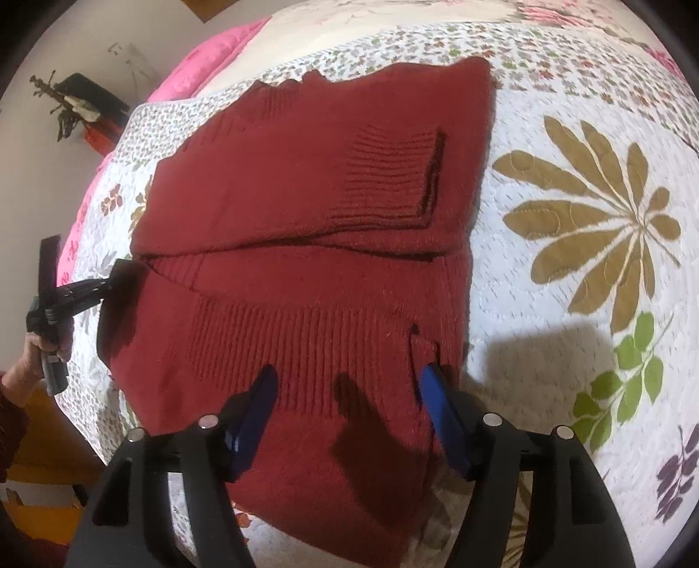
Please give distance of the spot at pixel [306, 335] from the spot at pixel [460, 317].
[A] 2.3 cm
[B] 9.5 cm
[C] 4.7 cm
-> B
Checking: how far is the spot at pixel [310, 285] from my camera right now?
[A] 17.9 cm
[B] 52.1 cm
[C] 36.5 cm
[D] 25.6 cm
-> A
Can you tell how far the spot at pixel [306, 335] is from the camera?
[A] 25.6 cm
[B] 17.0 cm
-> B
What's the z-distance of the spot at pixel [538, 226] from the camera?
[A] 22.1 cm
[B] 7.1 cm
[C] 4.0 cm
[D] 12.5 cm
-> D
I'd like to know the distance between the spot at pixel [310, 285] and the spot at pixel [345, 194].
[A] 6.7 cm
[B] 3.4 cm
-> A
